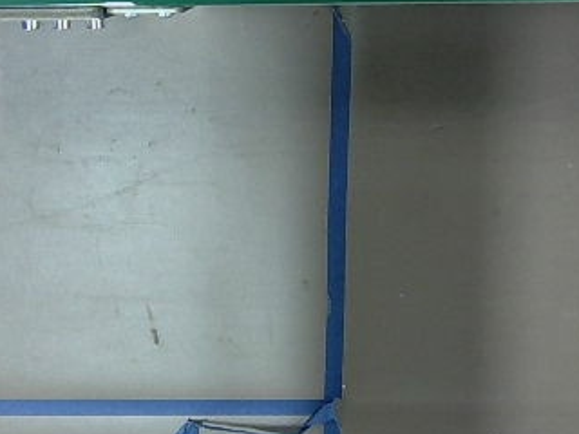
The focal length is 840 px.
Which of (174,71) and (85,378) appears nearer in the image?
(174,71)

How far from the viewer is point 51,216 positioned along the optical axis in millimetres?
458

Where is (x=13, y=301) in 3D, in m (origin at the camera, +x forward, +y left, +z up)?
(0.472, 0.154, -0.047)

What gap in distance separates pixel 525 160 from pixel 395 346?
12.8cm

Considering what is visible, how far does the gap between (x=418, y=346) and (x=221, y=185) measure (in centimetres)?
14.6

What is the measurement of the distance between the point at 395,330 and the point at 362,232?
0.201ft

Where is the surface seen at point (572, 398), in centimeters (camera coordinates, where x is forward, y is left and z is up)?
(49.4, -16.4, -10.5)

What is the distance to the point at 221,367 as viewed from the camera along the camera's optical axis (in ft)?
1.594

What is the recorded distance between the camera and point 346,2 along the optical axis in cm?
35.5

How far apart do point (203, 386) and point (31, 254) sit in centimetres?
12.3

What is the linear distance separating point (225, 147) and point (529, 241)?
17.6 cm

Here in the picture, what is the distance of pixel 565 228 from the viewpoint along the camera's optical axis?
0.464m

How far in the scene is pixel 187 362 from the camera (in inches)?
19.08

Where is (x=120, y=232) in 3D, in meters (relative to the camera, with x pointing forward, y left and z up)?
(0.462, 0.093, -0.008)

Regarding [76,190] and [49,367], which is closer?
[76,190]

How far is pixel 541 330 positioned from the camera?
48.1 cm

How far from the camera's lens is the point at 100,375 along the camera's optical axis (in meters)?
0.486

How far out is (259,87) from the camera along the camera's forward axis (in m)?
0.439

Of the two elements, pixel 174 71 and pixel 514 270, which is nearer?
pixel 174 71

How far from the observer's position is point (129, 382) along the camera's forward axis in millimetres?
488

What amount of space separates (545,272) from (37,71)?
0.297 metres
